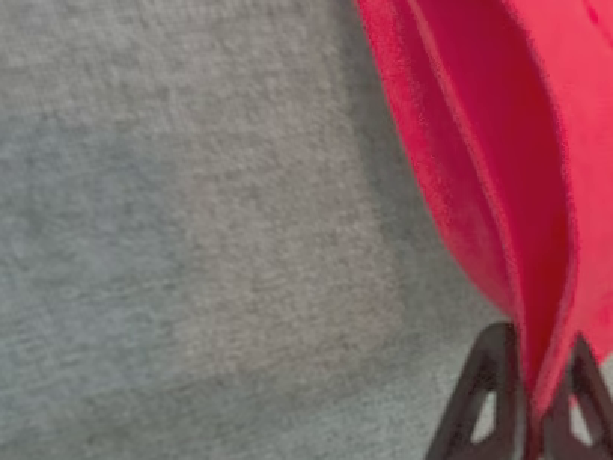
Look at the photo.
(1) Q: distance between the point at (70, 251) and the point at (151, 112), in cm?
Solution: 2.1 centimetres
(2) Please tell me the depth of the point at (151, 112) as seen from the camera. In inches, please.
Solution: 4.1 inches
